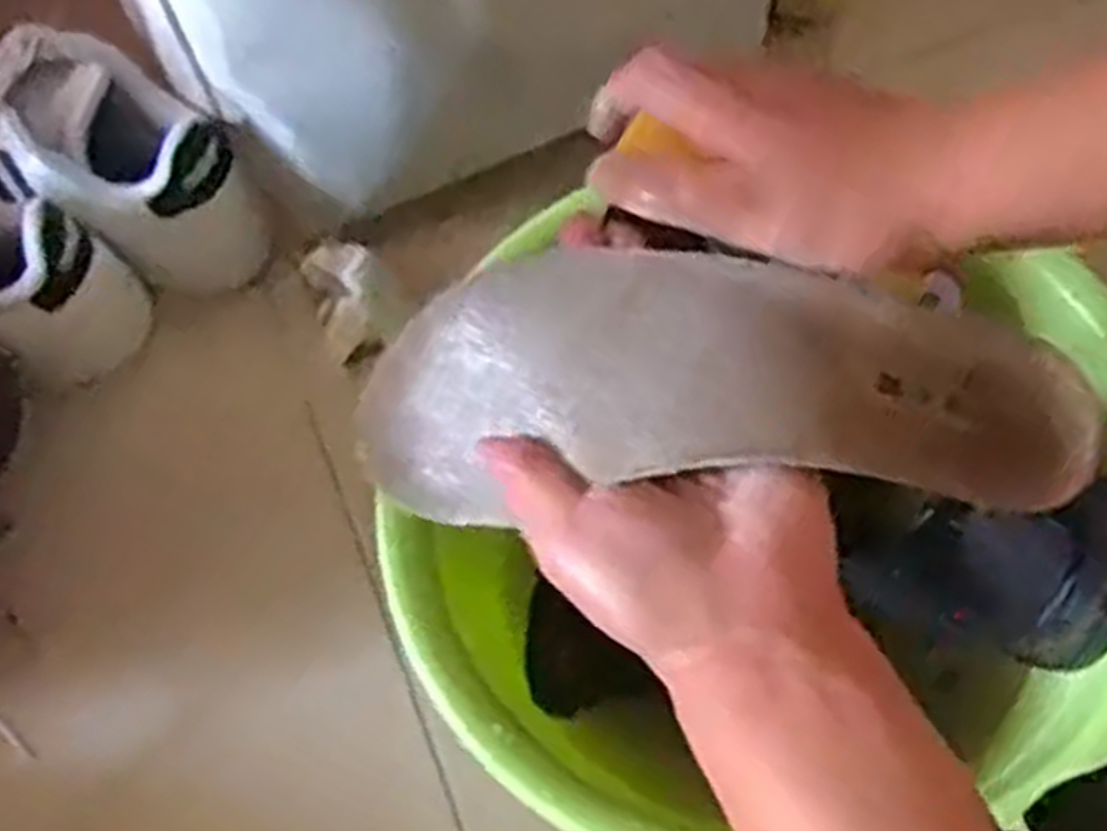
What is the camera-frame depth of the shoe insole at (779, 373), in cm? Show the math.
Edge pixels: (359, 415), (1090, 387)
True size across the line of sight ~ 23.8 cm
Size in the image = sqrt((1090 - 359)**2 + (415 - 387)**2) = 732 px
Focal length ~ 1260 px
Distance = focal length * true size / size in the image = 1260 * 23.8 / 732 = 41.0 cm
